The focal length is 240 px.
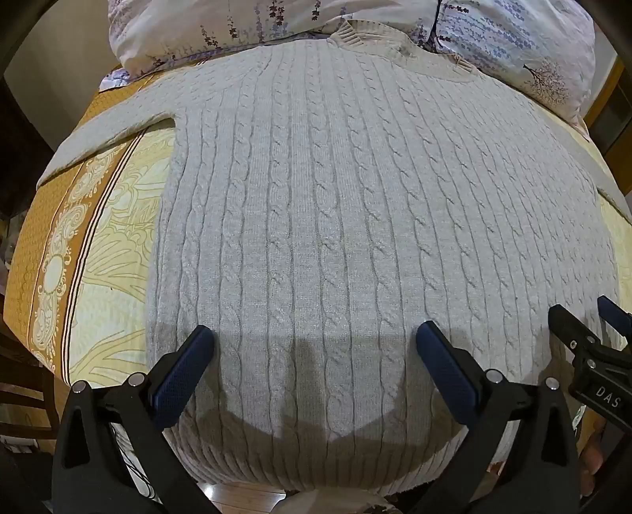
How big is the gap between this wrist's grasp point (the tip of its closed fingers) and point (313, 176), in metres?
0.082

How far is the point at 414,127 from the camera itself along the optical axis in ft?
0.515

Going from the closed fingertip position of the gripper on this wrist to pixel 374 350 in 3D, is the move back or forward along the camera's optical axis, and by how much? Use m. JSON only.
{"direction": "back", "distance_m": 0.028}

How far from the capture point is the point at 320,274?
0.115m

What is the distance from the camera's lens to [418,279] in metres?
0.115

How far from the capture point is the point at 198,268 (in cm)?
11.6

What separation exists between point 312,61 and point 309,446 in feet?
1.031

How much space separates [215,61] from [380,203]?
0.299m

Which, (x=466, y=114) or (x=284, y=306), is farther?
(x=466, y=114)

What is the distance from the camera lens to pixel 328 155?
0.468 ft

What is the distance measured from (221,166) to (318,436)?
15.9 cm

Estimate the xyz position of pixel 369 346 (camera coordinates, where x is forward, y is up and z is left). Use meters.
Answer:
(0.103, -0.040, -0.024)

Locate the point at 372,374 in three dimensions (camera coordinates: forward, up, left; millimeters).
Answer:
(99, -52, -26)

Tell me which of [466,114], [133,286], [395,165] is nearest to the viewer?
[133,286]

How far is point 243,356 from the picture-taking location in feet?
0.331

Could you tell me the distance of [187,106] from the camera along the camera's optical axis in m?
0.171

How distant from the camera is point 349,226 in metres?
0.124

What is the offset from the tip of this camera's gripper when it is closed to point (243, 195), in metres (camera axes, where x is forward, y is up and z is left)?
(0.001, 0.070, 0.040)

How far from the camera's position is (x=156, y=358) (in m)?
0.098

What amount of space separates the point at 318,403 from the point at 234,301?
0.199 ft

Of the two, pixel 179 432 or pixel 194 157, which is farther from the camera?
pixel 194 157

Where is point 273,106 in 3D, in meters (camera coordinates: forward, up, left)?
(0.165, 0.119, 0.032)

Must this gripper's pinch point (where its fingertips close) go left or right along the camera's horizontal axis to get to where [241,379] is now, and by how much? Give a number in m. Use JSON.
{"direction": "left", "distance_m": 0.033}

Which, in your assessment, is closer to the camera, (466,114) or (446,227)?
(446,227)

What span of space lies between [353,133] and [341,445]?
0.184 meters

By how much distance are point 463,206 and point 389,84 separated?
14.1 cm

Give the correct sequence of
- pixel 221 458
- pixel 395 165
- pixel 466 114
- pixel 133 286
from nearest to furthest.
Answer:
pixel 221 458, pixel 133 286, pixel 395 165, pixel 466 114
